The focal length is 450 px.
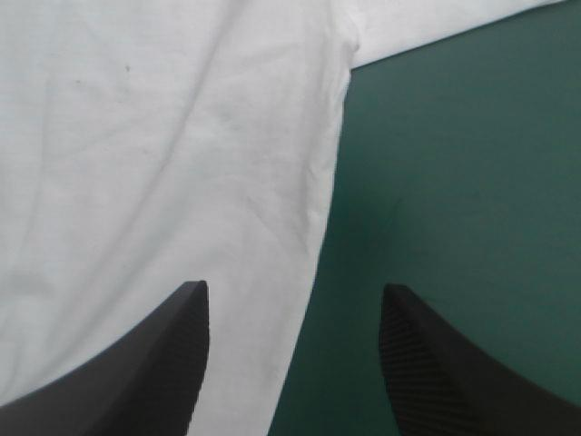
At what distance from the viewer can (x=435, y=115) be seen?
21.0cm

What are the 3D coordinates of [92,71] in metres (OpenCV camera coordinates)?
(-0.097, -0.062, 0.223)

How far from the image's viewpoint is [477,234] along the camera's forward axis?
0.694 ft

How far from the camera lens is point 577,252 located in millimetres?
207

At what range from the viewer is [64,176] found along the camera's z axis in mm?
228

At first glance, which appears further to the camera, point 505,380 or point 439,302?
point 439,302

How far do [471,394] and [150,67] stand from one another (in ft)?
0.659

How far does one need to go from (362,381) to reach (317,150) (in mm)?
115

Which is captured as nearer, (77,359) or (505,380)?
(505,380)

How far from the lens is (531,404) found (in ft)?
0.222

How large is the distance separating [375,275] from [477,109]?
0.299 feet

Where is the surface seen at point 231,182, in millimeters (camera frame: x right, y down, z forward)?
(-28, -7, 218)

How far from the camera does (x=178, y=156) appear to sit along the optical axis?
0.220 metres

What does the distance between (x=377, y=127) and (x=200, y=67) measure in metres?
0.089

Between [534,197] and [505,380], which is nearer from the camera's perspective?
[505,380]

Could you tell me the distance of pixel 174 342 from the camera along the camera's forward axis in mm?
92

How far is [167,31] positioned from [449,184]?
0.503 ft

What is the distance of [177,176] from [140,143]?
0.082ft

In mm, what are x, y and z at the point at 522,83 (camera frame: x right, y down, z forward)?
(106, -52, 205)

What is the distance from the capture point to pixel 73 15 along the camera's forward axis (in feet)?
0.730

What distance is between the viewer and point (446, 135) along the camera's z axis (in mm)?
210
